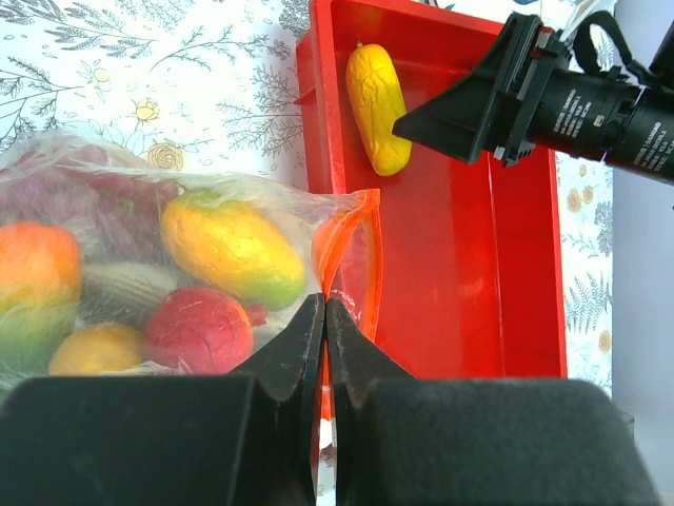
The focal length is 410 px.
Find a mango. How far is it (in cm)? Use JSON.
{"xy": [221, 239], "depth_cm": 25.8}
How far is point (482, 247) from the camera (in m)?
0.507
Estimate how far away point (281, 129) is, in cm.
38.0
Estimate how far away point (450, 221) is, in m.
0.480
